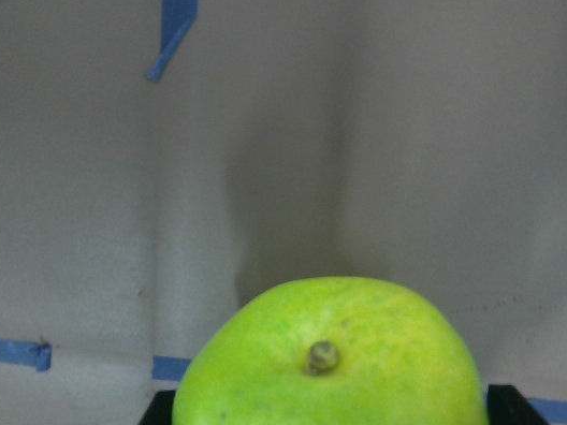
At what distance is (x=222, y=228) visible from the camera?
0.159 m

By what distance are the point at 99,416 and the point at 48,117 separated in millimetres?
109

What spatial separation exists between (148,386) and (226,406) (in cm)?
7.0

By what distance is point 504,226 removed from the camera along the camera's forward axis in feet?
0.502

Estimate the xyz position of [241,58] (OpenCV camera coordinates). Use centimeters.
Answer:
(-1.2, -4.4, 14.3)

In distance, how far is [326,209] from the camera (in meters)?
0.155

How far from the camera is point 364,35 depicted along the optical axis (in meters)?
0.139

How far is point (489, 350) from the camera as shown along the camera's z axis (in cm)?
16.6

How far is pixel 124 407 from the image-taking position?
0.183 m

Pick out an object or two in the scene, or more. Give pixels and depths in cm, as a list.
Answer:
- apple [331, 390]: 12.0 cm

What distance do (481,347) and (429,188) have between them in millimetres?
59

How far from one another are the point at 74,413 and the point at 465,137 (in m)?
0.167

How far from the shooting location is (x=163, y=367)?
176mm

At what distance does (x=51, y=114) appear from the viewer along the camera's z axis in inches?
5.94

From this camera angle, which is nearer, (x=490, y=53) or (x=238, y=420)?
(x=238, y=420)

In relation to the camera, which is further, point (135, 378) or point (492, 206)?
point (135, 378)

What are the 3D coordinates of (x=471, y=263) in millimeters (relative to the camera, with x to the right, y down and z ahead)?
(60, 16, 157)

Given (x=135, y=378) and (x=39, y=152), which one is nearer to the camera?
(x=39, y=152)
